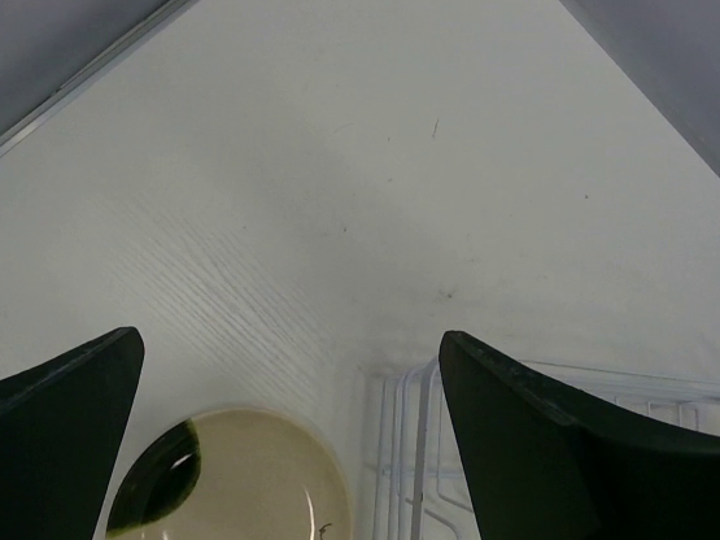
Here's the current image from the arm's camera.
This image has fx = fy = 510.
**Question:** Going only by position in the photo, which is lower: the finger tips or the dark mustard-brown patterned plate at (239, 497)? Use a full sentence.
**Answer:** In the photo, the dark mustard-brown patterned plate at (239, 497) appears lower than the finger tips.

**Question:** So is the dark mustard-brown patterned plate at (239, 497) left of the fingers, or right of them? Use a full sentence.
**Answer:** To reach the dark mustard-brown patterned plate, the hand has to go left.

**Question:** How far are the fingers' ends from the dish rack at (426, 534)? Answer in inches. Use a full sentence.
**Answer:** Measured at the fingertips, my distance to the dish rack is 10.6 inches.

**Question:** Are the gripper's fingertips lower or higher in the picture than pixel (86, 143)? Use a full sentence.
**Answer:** The gripper's fingertips are lower in the picture.

